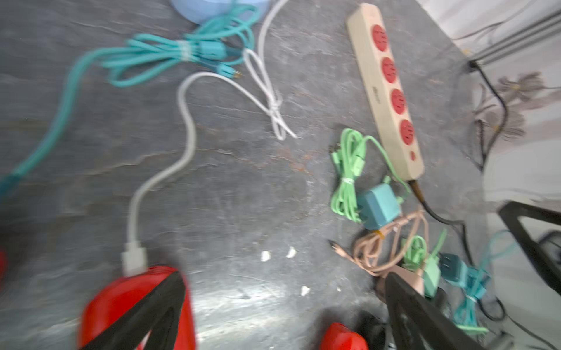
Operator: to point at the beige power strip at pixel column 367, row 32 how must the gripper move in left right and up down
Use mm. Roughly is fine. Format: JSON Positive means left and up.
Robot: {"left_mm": -114, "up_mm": 129}
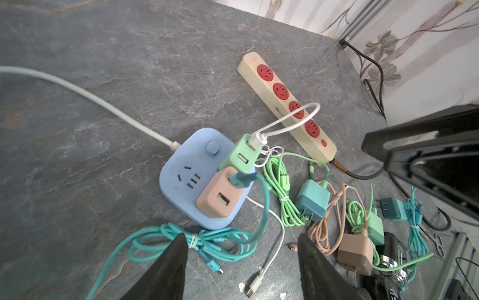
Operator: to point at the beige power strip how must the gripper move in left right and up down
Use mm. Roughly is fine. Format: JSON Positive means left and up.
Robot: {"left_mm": -26, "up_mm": 63}
